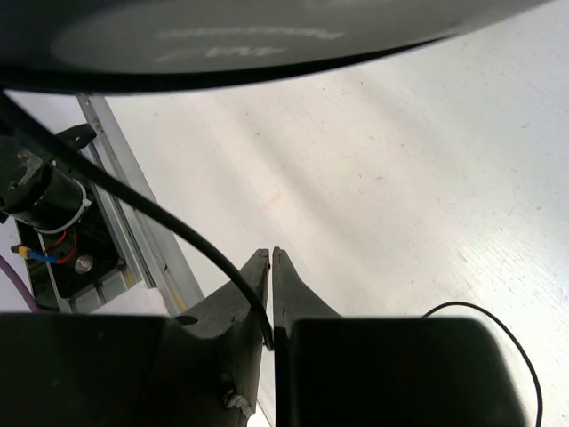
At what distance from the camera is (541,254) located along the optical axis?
288mm

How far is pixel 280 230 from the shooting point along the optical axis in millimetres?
339

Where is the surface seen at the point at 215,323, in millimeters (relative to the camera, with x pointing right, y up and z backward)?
(-15, -22, -73)

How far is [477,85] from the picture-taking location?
14.44 inches

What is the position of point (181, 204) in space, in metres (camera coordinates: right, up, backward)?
(-0.110, 0.016, -0.371)

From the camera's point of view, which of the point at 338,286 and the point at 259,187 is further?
the point at 259,187

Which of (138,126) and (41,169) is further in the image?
(138,126)

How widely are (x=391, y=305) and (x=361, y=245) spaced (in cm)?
5.8

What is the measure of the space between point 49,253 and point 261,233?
0.229 metres

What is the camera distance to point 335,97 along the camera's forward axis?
39.3cm

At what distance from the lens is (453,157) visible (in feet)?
1.108

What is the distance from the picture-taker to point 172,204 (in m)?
0.373

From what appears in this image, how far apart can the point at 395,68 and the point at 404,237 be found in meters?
0.205

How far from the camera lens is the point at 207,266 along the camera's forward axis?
1.099 ft

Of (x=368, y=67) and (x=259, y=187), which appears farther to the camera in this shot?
(x=368, y=67)

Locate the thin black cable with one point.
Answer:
(164, 216)

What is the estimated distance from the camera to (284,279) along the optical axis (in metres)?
0.105

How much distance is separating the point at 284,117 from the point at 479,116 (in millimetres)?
204
